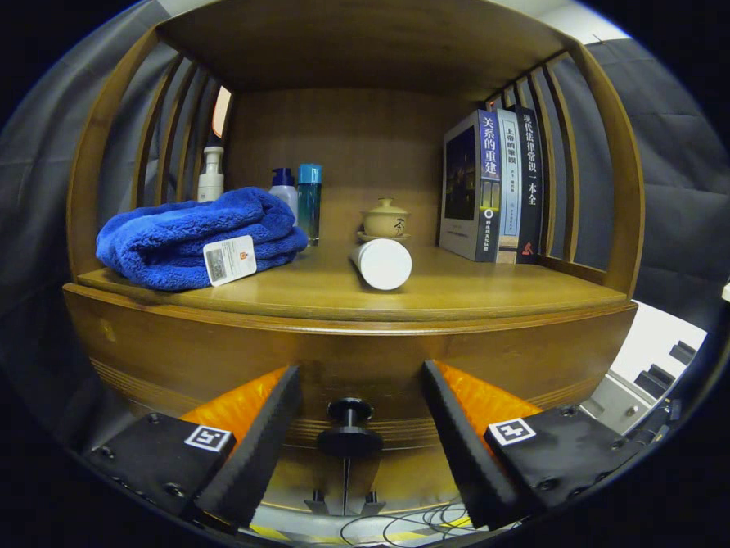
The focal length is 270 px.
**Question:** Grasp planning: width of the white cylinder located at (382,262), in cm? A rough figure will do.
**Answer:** 4 cm

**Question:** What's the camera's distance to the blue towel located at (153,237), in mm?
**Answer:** 129 mm

